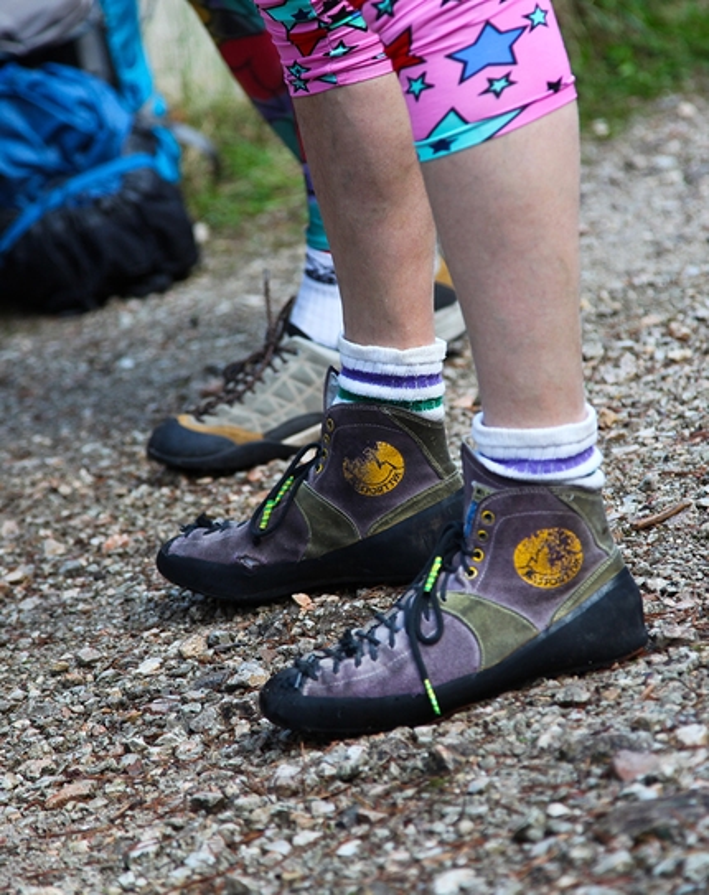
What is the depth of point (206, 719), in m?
2.14
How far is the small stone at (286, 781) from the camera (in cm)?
203.7
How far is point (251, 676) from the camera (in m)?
2.17
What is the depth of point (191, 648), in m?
2.24
